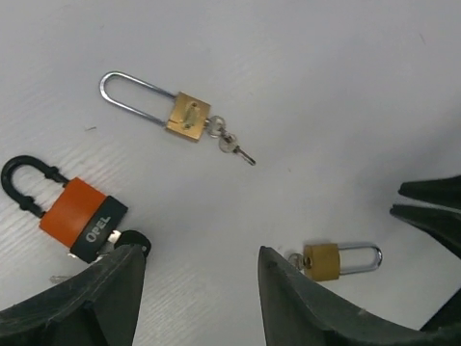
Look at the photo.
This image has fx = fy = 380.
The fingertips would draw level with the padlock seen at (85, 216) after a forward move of 7 centimetres.
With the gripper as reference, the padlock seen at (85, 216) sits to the left.
